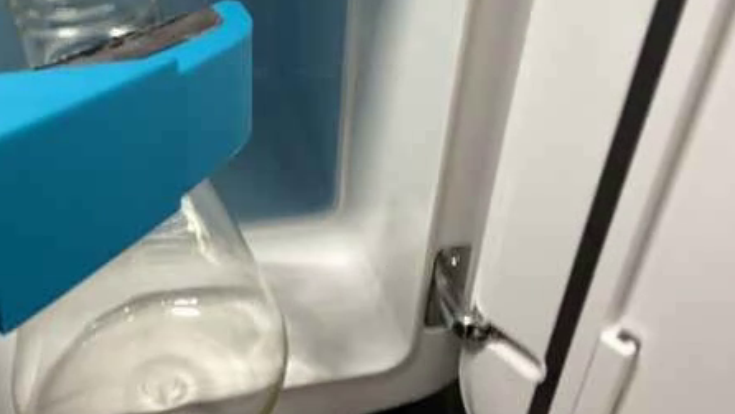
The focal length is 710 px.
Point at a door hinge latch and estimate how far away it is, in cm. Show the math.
Position in the image: (457, 314)
Edges: (443, 250), (471, 345)
Apparent span = √((471 - 443)² + (345 - 250)²) = 99 px
True span ≈ 3.0 cm
Distance = focal length · true span / apparent span = 710 · 3.0 / 99 = 21.5 cm
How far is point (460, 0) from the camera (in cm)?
18.2
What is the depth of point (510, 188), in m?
0.196
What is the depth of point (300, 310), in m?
0.266
